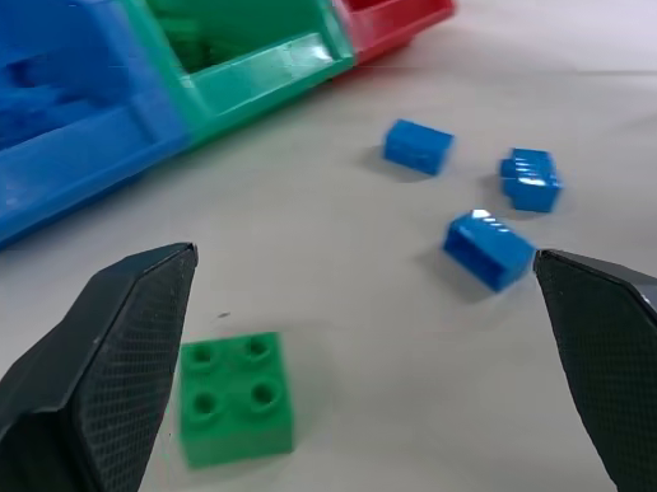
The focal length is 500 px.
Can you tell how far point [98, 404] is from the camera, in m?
~0.062 m
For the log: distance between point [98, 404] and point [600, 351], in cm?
~7.4 cm
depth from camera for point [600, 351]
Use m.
~0.080 m
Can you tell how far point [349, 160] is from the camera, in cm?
~25.7 cm
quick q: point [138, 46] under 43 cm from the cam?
yes
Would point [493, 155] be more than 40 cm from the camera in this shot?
no
